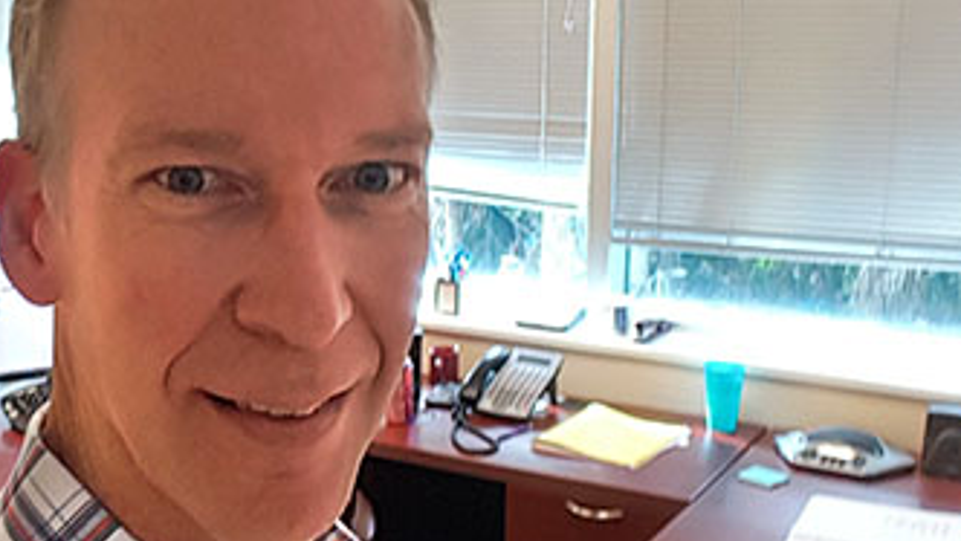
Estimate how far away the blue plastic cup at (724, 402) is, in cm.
298.6
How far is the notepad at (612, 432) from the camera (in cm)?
291.2
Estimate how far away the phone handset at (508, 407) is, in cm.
313.1
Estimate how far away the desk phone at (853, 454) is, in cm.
274.0
